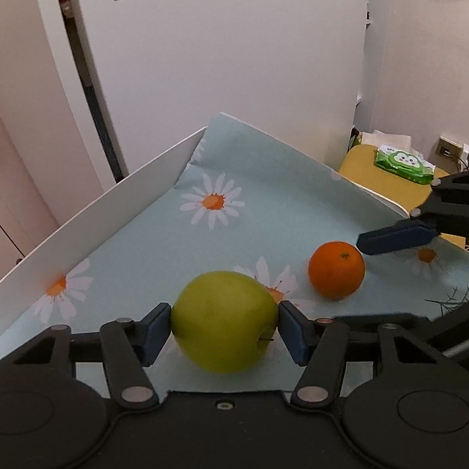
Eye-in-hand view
Q1. Wider than 2 centimetres? I mean the green apple.
A1. Yes.

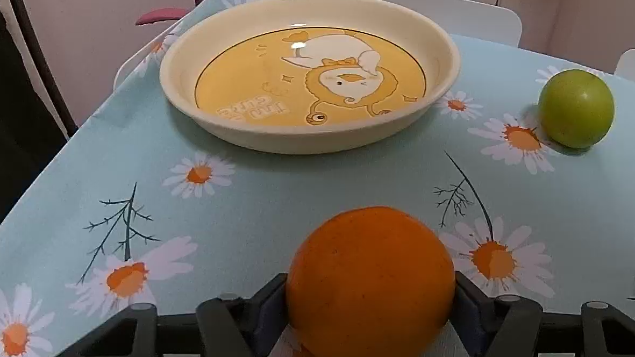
Q2. Wider than 10 centimetres? I mean the large orange near column 370, row 287.
A2. No.

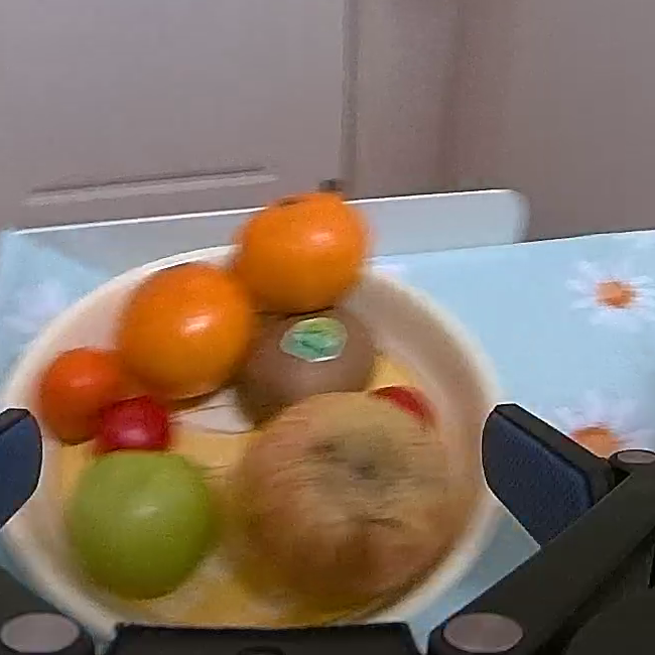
Q3. Wider than 2 centimetres? I mean the small orange near column 301, row 251.
A3. Yes.

